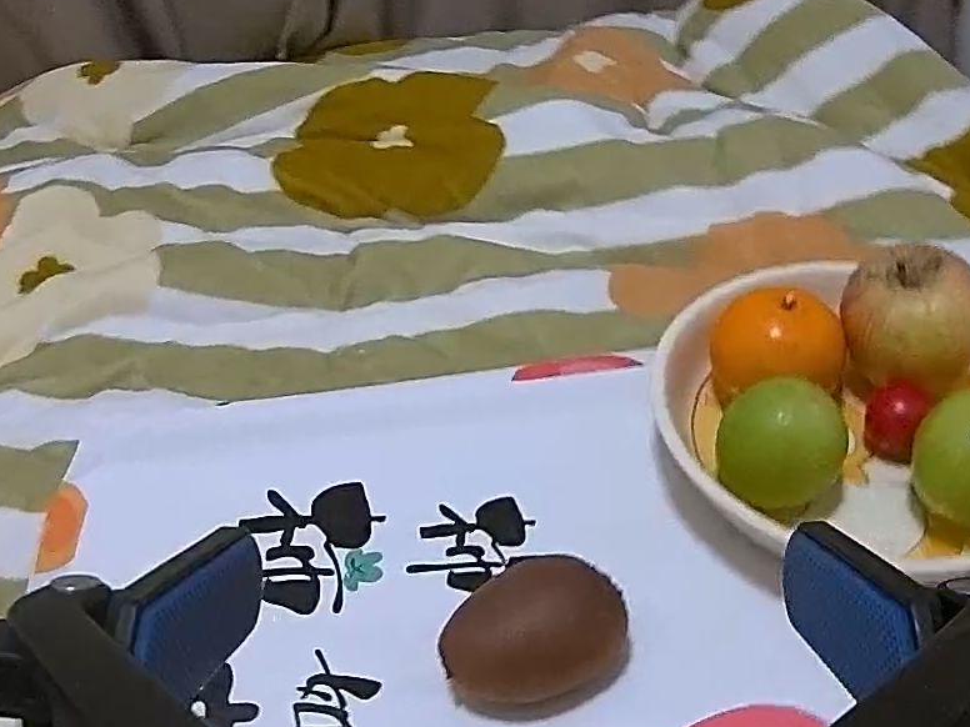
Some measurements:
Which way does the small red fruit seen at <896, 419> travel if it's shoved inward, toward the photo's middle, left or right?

Left.

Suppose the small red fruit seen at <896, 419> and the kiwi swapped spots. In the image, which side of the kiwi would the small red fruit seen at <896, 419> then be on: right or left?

Left.

